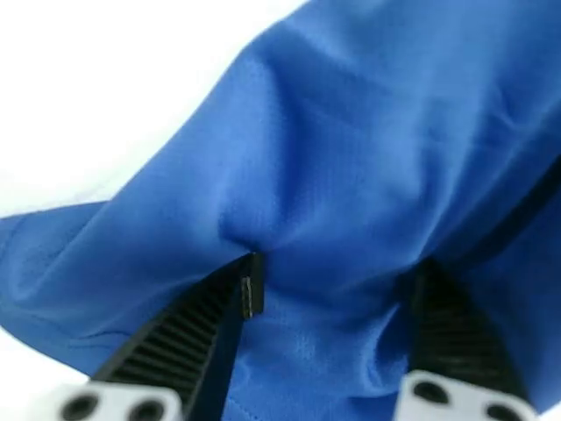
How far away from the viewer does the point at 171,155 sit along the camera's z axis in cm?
9.6

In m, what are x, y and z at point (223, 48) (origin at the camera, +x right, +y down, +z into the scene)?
(-0.011, -0.034, 0.088)

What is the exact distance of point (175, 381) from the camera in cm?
7.8

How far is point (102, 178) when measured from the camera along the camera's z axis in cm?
10.4

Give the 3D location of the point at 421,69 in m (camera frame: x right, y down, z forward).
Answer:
(0.032, -0.029, 0.085)

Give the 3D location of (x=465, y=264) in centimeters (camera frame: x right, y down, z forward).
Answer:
(5.4, 1.6, 11.2)

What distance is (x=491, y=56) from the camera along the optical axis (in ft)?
0.28

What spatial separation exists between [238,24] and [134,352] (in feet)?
0.24

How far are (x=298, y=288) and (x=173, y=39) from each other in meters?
0.07

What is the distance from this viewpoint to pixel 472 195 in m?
0.10

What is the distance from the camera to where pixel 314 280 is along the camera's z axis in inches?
4.48

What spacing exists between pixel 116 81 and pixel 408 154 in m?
0.07

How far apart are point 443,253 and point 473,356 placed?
35 millimetres

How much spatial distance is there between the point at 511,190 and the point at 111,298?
0.365 feet

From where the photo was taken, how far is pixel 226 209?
102 millimetres

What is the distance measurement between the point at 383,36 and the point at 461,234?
0.187 ft

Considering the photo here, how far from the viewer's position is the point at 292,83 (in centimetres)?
8.8

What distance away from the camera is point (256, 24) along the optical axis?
0.282 feet
